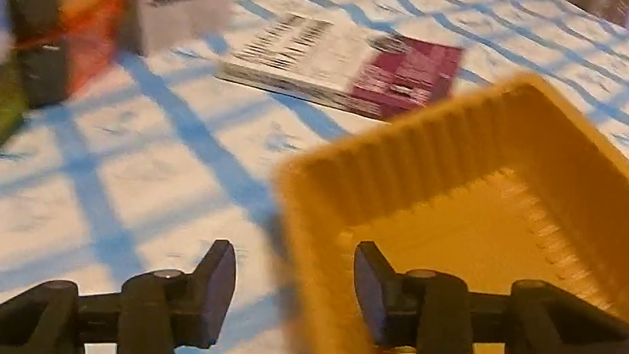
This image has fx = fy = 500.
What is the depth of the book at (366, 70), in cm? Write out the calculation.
True span ≈ 24.4 cm
Edge pixels: (247, 43), (449, 90)
Apparent span = √((449 - 247)² + (90 - 43)²) = 207 px
Distance from the camera = focal length · true span / apparent span = 500 · 24.4 / 207 = 58.9 cm
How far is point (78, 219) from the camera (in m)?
0.36
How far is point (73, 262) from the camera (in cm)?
32.7
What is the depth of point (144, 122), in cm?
48.4
